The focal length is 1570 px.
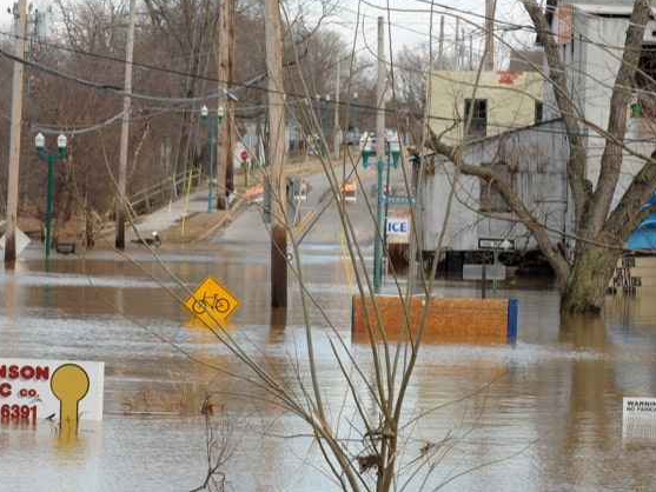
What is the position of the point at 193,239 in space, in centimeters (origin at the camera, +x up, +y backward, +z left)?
(26, -6017, 512)

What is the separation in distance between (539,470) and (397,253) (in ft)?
118

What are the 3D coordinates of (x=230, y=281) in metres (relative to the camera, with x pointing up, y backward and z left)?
(-0.90, -39.58, 2.45)

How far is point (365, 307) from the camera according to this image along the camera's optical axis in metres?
9.70

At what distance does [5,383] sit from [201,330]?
10.3 m

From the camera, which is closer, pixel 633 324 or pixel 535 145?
pixel 633 324

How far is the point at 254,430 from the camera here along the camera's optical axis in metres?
15.5

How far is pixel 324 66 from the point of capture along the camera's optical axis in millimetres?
72188

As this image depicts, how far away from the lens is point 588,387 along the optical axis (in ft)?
66.0

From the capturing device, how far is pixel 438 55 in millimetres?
11417

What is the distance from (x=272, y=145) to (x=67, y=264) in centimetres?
2544

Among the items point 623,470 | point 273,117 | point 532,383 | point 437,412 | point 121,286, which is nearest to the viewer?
point 623,470

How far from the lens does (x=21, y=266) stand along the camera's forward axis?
148ft

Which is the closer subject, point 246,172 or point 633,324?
point 633,324

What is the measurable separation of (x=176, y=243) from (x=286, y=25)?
48438 mm

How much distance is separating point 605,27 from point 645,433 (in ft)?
90.4

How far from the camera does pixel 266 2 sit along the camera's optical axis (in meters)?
26.1

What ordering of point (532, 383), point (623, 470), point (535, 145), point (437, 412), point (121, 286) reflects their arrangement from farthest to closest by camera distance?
1. point (535, 145)
2. point (121, 286)
3. point (532, 383)
4. point (437, 412)
5. point (623, 470)

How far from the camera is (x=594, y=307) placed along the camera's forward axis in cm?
3322

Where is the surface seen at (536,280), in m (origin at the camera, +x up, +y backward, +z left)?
(-1.01, -45.59, -6.07)

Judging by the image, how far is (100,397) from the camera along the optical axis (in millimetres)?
15714

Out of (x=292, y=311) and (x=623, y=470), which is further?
(x=292, y=311)

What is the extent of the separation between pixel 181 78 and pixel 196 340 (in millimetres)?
52731
